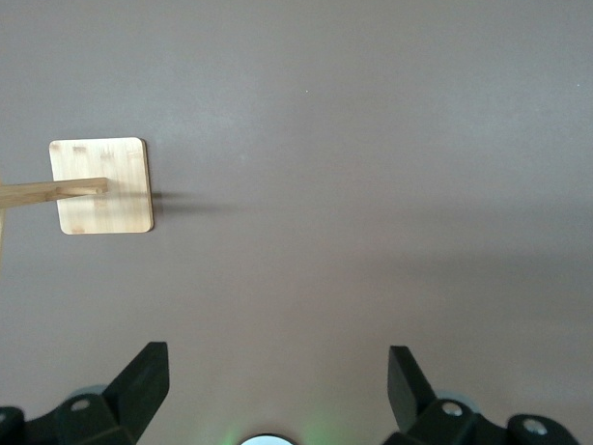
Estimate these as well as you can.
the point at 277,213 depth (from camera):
642 mm
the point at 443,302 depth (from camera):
657 mm
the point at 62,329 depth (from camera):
695 mm
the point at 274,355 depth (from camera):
687 mm
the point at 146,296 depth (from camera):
678 mm
